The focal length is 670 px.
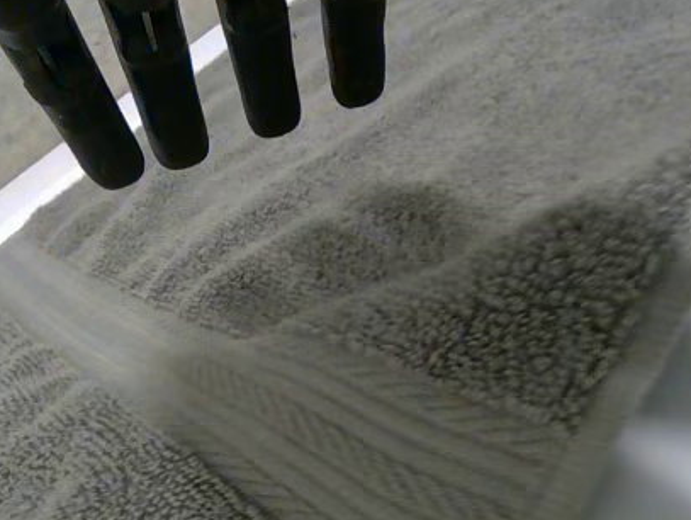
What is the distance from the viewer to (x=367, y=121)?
262mm

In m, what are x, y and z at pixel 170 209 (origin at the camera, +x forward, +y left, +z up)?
(0.296, 0.076, 0.021)

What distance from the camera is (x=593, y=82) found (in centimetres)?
20.5

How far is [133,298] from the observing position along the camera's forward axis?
0.251 meters

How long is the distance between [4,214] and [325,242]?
0.443 m

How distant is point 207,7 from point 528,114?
558 millimetres

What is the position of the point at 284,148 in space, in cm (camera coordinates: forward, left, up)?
(28.4, 2.5, 4.6)

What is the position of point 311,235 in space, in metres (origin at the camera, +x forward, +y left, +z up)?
(0.217, 0.011, 0.008)

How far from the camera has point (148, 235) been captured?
0.936 ft

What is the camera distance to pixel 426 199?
20.1 cm

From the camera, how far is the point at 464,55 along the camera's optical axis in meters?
0.264

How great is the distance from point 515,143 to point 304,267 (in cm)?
7.3

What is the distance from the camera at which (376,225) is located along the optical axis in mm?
204

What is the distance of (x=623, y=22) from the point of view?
0.730 feet

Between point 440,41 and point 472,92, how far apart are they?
0.193 feet

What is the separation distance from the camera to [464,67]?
256 millimetres

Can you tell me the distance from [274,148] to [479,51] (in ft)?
0.304
